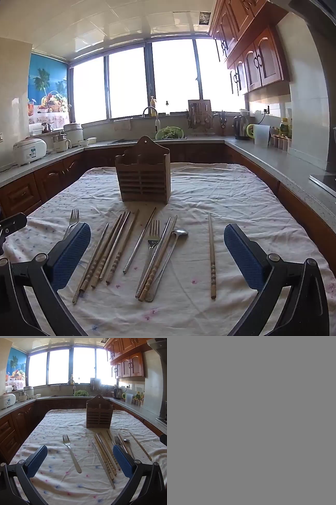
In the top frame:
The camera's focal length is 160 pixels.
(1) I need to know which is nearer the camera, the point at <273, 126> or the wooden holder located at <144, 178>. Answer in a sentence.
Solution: When the point at <273, 126> and the wooden holder located at <144, 178> are compared by distance to the camera, the closer is the wooden holder located at <144, 178>.
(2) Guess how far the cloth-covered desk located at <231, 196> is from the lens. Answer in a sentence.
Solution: The camera is separated from the cloth-covered desk located at <231, 196> by 452mm.
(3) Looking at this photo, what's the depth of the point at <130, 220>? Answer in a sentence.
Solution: The point at <130, 220> is at a depth of 364mm.
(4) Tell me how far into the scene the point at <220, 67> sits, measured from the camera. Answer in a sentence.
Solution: The camera depth at the point at <220, 67> is 1756mm.
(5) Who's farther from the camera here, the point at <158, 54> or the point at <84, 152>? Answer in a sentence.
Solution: Of the pair the point at <158, 54> and the point at <84, 152>, the one farther out is the point at <158, 54>.
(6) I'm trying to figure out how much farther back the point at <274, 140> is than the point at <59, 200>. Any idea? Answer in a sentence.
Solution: The point at <274, 140> is farther from the camera than the point at <59, 200> by 530mm.
